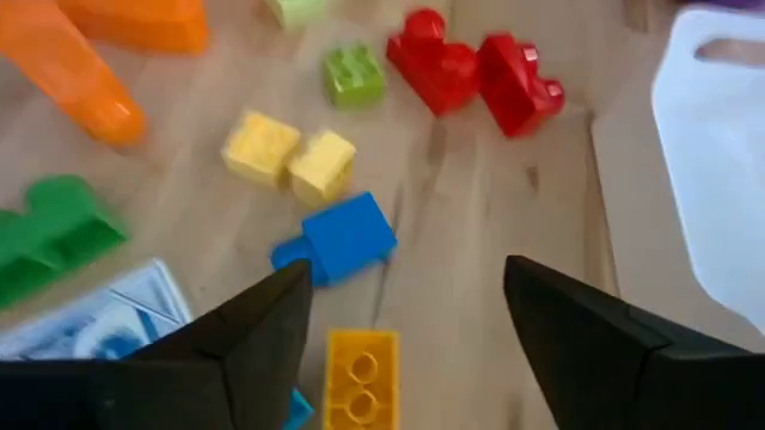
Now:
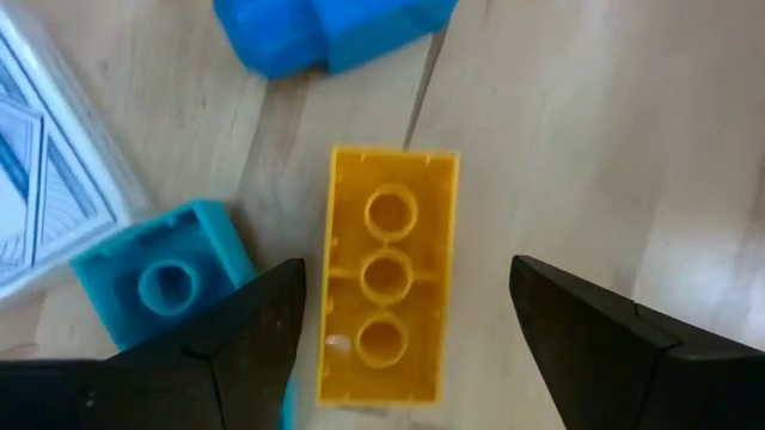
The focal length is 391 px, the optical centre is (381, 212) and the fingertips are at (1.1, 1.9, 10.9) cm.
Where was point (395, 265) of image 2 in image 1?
[367, 398]
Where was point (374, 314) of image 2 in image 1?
[355, 428]
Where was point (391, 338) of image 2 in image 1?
out of view
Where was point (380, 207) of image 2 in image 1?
[358, 363]
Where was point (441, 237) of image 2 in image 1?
[392, 381]
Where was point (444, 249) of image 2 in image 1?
[394, 388]
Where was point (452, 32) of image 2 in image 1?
[392, 258]
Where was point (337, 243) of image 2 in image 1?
[335, 387]
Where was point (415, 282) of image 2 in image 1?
[379, 409]
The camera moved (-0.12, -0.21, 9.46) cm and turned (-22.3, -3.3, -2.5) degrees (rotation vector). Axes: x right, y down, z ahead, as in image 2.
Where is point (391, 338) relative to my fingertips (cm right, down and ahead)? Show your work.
In image 1: out of view, so can't triangulate
Depth ≈ 9.9 cm
Right of the camera = (x - centre x) * depth / focal length = (391 - 381) * 9.9 / 391 = 0.3 cm
Down from the camera = (y - centre y) * depth / focal length = (338 - 212) * 9.9 / 391 = 3.2 cm
From the fingertips = (right, down, depth) - fingertips = (0.3, 3.2, 9.9) - (1.1, 1.9, 10.9) = (-0.8, 1.3, -1.0) cm
Between the fingers? yes
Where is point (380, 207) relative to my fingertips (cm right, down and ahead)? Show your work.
In image 1: (358, 363)
Lens distortion: small
Corrected for the turn = (358, 363) rotated by (22.3, 3.3, 2.5) degrees = (379, 203)
Disparity in y = 203 - 207 = -4 px, too small to triangulate
Depth ≈ 9.9 cm
Right of the camera = (x - centre x) * depth / focal length = (380 - 381) * 9.9 / 391 = 0.0 cm
Down from the camera = (y - centre y) * depth / focal length = (207 - 212) * 9.9 / 391 = -0.1 cm
From the fingertips = (right, down, depth) - fingertips = (0.0, -0.1, 9.9) - (1.1, 1.9, 10.9) = (-1.1, -2.0, -1.0) cm
Between the fingers? no
